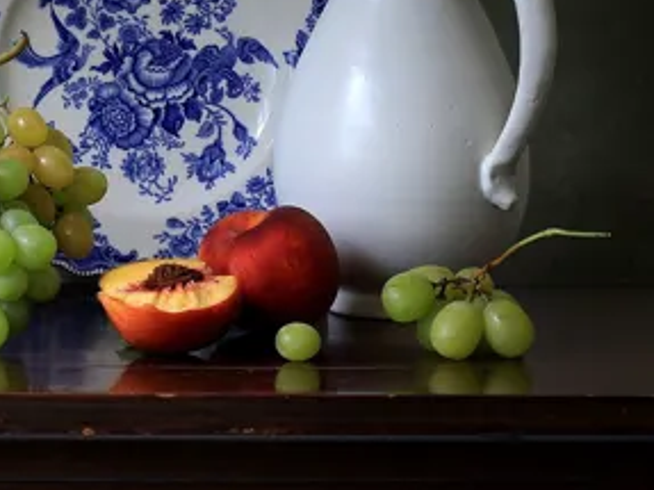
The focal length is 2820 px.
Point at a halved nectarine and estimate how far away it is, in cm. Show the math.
Location: (169, 304)
Endpoints: (99, 299), (238, 308)
Size in pixels = √((238 − 99)² + (308 − 299)²) = 139 px
Real size ≈ 6.8 cm
Distance from the camera = focal length × real size / size in pixels = 2820 × 6.8 / 139 = 138.0 cm
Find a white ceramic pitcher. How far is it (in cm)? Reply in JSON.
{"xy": [415, 69], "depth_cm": 150.3}
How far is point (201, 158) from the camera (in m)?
1.725
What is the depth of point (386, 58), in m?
1.510
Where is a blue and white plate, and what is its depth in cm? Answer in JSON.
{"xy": [142, 35], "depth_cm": 173.4}
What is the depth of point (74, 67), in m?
1.733
